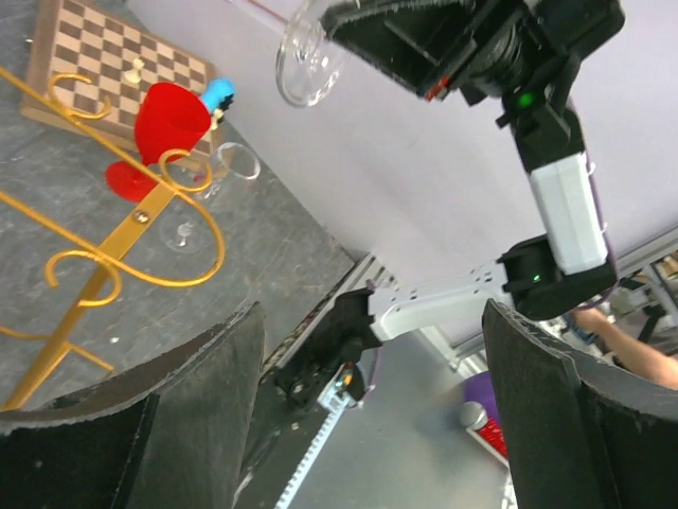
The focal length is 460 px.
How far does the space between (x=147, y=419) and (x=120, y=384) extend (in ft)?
0.06

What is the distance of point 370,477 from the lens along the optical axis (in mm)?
684

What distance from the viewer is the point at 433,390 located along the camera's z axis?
88.4 centimetres

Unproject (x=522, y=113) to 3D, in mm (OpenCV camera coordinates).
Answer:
(159, -122, 384)

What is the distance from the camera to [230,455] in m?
0.12

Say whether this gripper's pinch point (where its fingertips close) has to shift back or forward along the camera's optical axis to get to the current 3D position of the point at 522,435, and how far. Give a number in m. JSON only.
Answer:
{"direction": "back", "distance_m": 0.043}

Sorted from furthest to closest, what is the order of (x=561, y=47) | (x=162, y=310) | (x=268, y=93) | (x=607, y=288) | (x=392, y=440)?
1. (x=268, y=93)
2. (x=392, y=440)
3. (x=162, y=310)
4. (x=607, y=288)
5. (x=561, y=47)

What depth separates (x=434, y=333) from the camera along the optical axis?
0.98 metres

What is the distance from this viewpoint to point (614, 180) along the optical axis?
2.340 ft

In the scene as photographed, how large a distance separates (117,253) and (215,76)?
779mm

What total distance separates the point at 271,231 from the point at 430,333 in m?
0.40

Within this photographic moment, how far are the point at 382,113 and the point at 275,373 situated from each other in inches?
19.48

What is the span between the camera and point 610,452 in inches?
2.55

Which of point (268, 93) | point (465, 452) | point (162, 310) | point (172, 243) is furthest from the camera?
point (268, 93)

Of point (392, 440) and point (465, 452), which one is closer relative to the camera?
point (392, 440)

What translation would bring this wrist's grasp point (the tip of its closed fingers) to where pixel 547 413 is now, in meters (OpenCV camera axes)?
(0.031, 0.014, -0.058)

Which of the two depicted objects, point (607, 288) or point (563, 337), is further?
point (563, 337)

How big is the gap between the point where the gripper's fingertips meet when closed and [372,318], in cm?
48.5

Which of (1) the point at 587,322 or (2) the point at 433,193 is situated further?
(1) the point at 587,322

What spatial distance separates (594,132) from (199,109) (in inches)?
23.47

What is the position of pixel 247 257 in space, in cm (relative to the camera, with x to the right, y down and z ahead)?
(-14.8, 0.4, 77.1)

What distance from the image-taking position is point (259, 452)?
1.973 feet

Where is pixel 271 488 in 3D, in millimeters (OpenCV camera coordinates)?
(-84, 296, 587)

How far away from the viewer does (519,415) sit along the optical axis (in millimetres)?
108

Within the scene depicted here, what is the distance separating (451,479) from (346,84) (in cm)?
73.5

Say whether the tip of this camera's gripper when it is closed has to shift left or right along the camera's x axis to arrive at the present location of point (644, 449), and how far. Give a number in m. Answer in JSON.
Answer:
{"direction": "right", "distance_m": 0.028}

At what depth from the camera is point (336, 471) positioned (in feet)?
2.15
